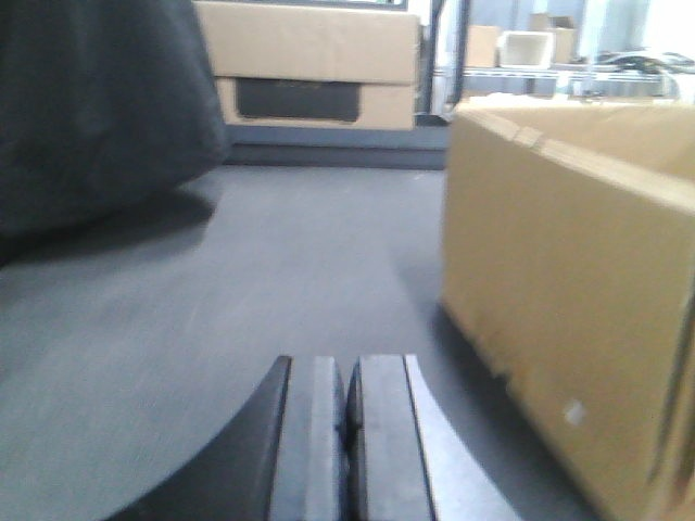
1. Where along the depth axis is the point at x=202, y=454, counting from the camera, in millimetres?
About 77 millimetres
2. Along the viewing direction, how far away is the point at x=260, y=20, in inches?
About 40.5 inches
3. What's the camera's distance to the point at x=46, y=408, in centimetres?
About 38.7 centimetres
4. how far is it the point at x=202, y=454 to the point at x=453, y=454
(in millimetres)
About 36 millimetres
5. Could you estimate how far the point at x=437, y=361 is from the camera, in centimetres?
About 45.4 centimetres
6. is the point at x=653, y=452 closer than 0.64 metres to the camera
Yes
